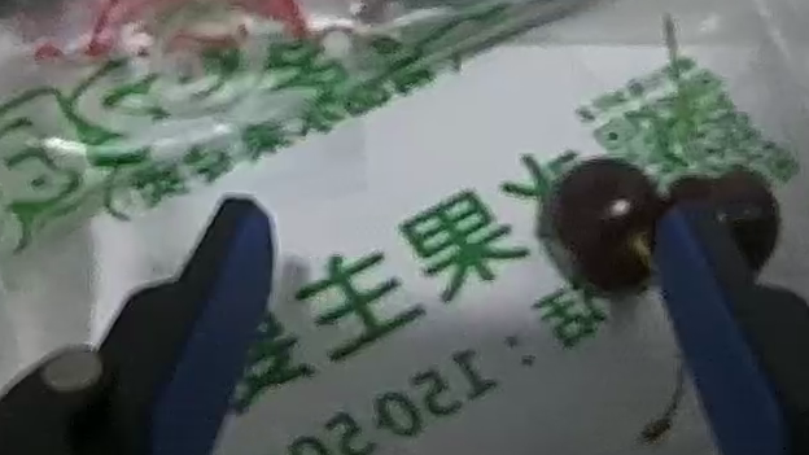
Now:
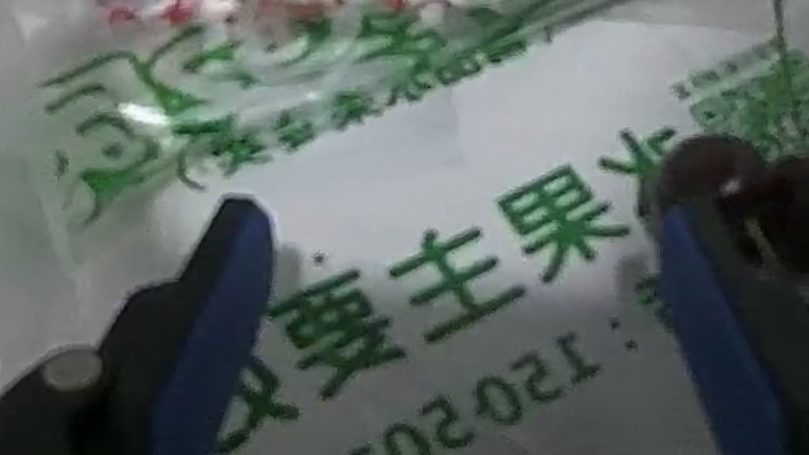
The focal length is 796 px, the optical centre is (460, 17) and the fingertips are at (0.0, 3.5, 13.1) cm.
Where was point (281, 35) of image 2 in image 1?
[195, 68]
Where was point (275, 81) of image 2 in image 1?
[186, 114]
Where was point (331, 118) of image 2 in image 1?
[245, 149]
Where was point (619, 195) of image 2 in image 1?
[519, 218]
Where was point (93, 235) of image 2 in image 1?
[23, 263]
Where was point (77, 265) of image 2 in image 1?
[9, 291]
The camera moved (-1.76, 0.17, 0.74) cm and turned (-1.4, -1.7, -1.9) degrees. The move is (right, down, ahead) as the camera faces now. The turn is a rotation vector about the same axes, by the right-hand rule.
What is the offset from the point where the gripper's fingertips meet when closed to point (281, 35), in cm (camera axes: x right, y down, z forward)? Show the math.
Same point in image 1: (195, 68)
Lens distortion: too large to triangulate
Depth by eye ≈ 17.3 cm
Right of the camera = (x − centre x) × depth / focal length = (281 − 460) × 17.3 / 796 = -3.9 cm
Down from the camera = (y − centre y) × depth / focal length = (35 − 17) × 17.3 / 796 = 0.4 cm
Offset = (right, down, depth) − fingertips = (-3.9, 0.4, 17.3) − (0.0, 3.5, 13.1) = (-3.9, -3.1, 4.2) cm
Between the fingers? no
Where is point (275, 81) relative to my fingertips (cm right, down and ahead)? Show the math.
Same point in image 1: (186, 114)
Lens distortion: too large to triangulate
Depth by eye ≈ 16.7 cm
Right of the camera = (x − centre x) × depth / focal length = (275 − 460) × 16.7 / 796 = -3.9 cm
Down from the camera = (y − centre y) × depth / focal length = (81 − 17) × 16.7 / 796 = 1.3 cm
Offset = (right, down, depth) − fingertips = (-3.9, 1.3, 16.7) − (0.0, 3.5, 13.1) = (-3.9, -2.2, 3.6) cm
Between the fingers? no
